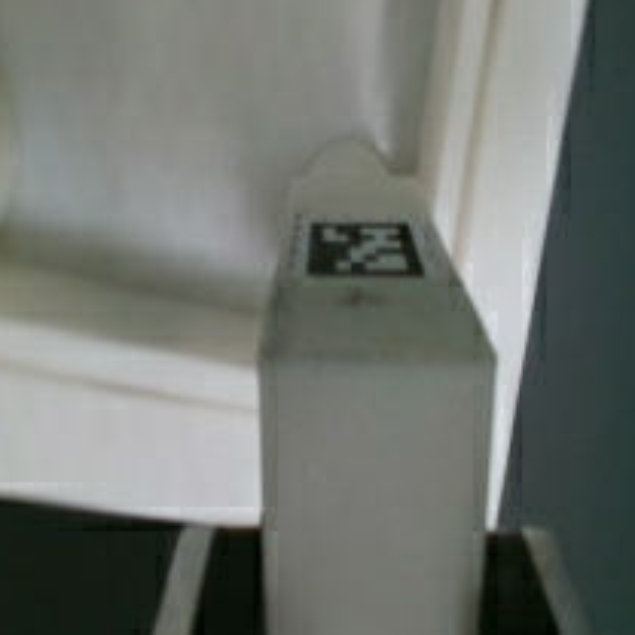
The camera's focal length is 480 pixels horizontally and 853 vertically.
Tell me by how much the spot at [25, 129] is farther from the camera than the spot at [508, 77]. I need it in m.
0.021 meters
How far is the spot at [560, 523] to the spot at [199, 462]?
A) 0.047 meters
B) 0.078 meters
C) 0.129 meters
C)
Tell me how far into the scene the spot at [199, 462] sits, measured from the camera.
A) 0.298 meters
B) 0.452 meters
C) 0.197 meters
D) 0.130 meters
D)
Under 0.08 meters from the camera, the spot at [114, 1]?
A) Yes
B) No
B)
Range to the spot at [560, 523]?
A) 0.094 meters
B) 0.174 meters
B)
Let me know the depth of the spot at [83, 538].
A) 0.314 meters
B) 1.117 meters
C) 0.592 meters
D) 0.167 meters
D)
